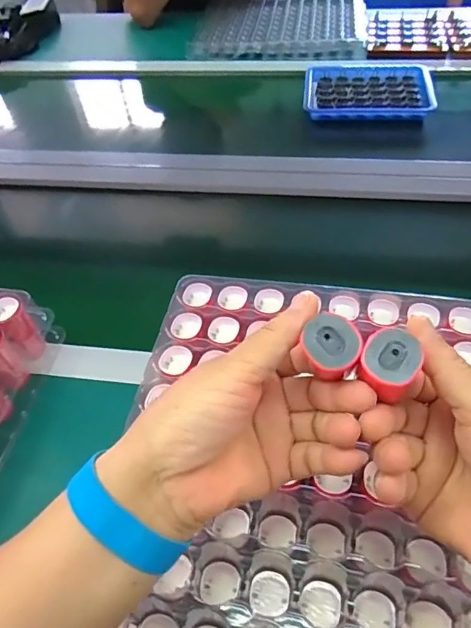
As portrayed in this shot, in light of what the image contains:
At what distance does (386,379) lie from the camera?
231 mm

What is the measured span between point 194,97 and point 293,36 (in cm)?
51.1

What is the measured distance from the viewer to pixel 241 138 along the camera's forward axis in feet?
4.95

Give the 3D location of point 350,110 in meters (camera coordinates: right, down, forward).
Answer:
(0.193, -0.342, 0.811)

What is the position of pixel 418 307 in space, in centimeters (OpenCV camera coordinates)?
(16.8, -0.6, 44.3)

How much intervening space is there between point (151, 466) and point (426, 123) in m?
0.77

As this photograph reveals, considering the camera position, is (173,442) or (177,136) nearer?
(173,442)

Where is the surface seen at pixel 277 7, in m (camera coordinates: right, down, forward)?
(0.094, -0.680, 1.075)

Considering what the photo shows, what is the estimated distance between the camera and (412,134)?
31.82 inches

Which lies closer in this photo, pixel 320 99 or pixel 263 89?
pixel 320 99

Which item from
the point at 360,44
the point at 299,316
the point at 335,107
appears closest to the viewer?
the point at 299,316

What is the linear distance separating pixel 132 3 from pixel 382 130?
2.108 ft

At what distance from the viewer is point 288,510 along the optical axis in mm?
363

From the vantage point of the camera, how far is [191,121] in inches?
50.50

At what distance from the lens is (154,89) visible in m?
1.22

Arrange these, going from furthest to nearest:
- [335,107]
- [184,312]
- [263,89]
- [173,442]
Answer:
[263,89]
[335,107]
[184,312]
[173,442]

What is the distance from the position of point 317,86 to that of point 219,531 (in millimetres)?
770

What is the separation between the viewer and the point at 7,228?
1.16 m

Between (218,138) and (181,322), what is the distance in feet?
3.35

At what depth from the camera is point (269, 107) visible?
1.45 m

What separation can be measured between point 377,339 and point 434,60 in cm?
88.7

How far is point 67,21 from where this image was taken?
45.42 inches
